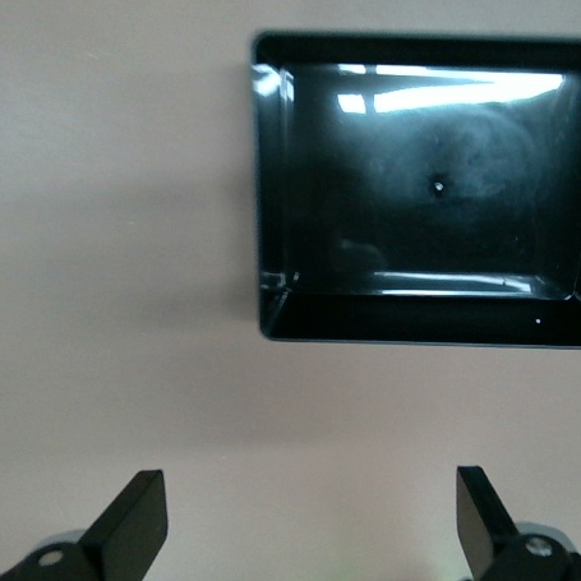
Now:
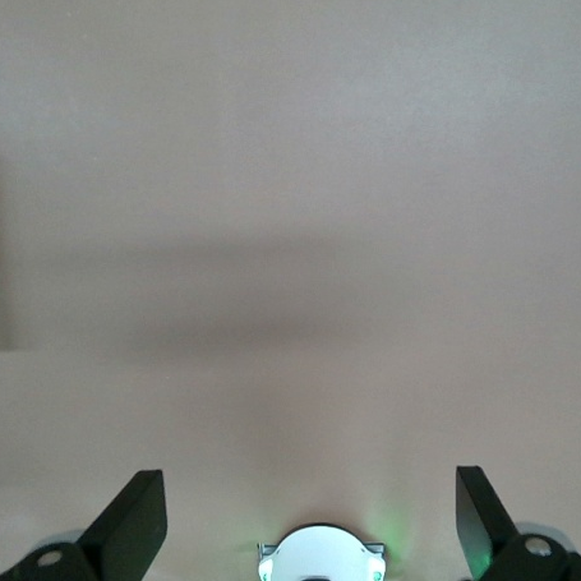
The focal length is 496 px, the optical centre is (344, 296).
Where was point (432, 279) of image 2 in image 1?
hidden
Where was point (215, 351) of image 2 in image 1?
[275, 430]
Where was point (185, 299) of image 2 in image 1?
[240, 376]
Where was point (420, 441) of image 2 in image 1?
hidden
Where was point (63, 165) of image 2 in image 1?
[91, 232]
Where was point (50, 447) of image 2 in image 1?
hidden
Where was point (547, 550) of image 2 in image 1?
on the gripper
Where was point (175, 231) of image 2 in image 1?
[226, 303]
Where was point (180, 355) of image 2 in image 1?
[236, 435]
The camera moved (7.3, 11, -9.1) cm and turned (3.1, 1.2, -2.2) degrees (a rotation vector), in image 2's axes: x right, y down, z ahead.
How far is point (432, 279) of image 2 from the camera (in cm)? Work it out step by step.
Same point in image 1: hidden, so can't triangulate
Depth ≈ 62.0 cm
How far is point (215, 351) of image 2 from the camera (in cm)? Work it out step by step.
Same point in image 1: (275, 430)
Lens distortion: small
With the camera's turn undone = (275, 430) rotated by (-3.1, -1.2, 2.2) degrees = (257, 457)
Disparity in y = 457 − 351 = 106 px
Pixels from centre = 457 − 296 = 161 px
Depth = (focal length × move down − pixels from centre × move ahead) / disparity = (496 × 11 − 161 × (-9.1)) / 106 = (5456 − (-1465.1)) / 106 = 6921.1 / 106 = 65.3 cm
